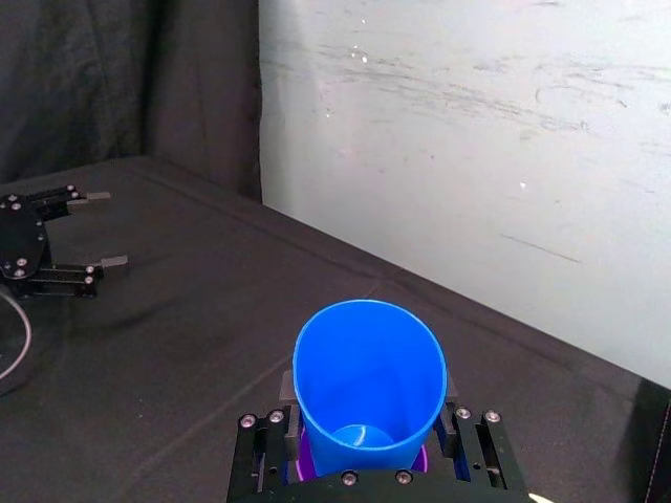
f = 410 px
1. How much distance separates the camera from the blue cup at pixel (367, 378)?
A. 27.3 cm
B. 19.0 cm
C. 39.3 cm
B
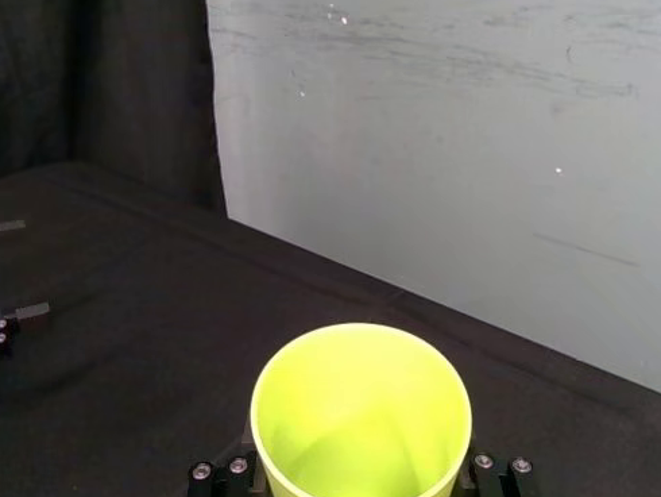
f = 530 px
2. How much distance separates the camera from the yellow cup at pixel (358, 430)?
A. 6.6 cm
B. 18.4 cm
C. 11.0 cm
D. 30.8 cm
B
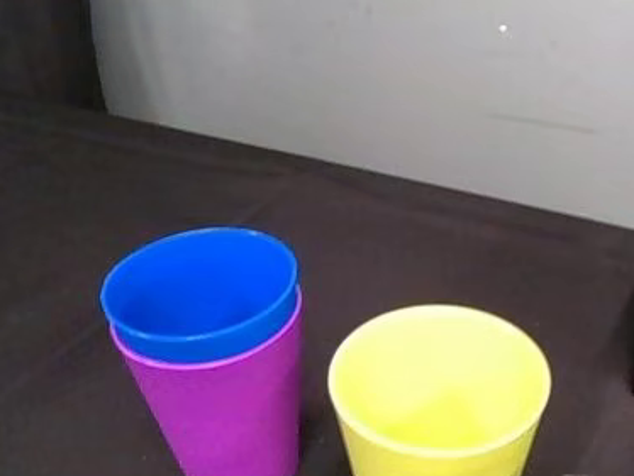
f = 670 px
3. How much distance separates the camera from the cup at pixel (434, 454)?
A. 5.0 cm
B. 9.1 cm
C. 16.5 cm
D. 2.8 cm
C
